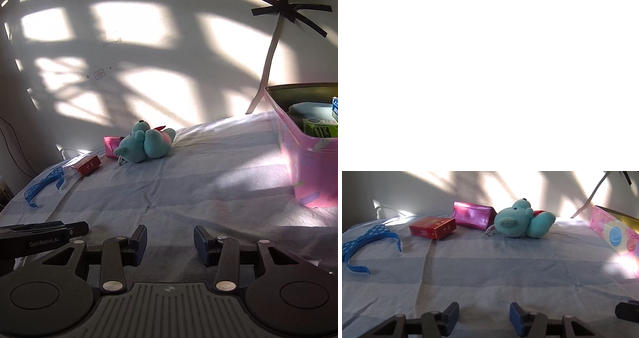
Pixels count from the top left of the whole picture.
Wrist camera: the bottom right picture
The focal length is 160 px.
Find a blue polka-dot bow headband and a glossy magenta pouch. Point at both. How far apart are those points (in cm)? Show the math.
Blue polka-dot bow headband: pixel (362, 243), depth ≈ 27.9 cm
Glossy magenta pouch: pixel (474, 214), depth ≈ 32.2 cm
Gap across the image ≈ 25.6 cm
Depth gap = 32.2 - 27.9 = 4.3 cm
Distance = sqrt(gap across the image^2 + depth gap^2) = sqrt(25.6^2 + 4.3^2) = 26.0 cm
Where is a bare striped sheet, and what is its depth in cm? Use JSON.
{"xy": [509, 270], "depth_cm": 21.8}
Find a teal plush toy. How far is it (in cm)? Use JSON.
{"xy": [523, 220], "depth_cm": 26.4}
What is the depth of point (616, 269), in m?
0.219
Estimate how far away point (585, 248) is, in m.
0.276
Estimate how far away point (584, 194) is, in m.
0.388
